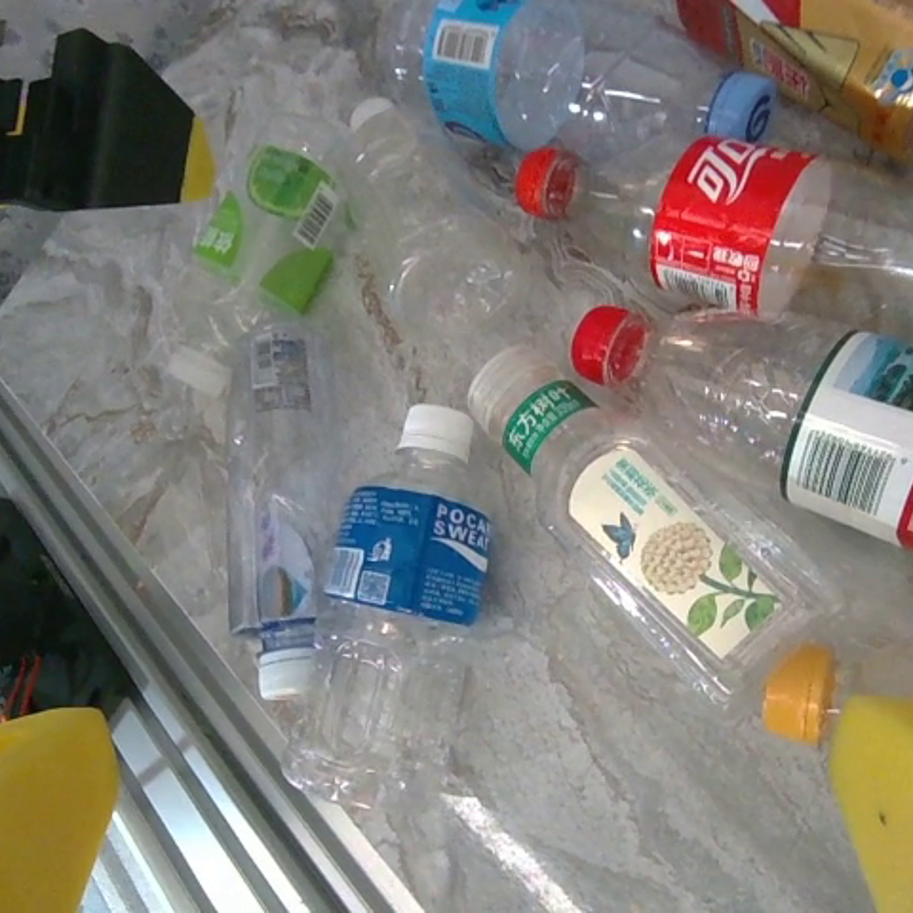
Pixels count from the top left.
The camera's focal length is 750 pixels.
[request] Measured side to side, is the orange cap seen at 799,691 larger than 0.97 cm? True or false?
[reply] True.
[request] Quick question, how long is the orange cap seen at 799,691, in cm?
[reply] 3 cm.
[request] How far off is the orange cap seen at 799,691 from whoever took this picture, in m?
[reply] 0.22 m.
